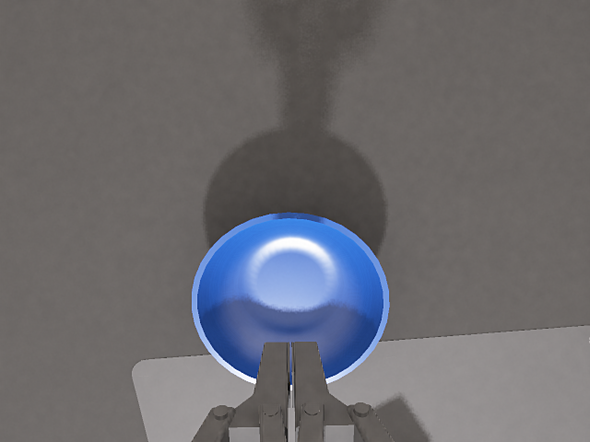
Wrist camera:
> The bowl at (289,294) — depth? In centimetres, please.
22.2 centimetres
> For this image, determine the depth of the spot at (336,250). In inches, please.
8.3 inches
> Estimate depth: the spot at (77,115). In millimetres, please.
198 millimetres
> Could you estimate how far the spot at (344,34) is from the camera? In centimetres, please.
18.7 centimetres
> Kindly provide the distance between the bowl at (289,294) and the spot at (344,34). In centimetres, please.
14.3 centimetres
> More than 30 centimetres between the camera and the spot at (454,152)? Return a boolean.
false
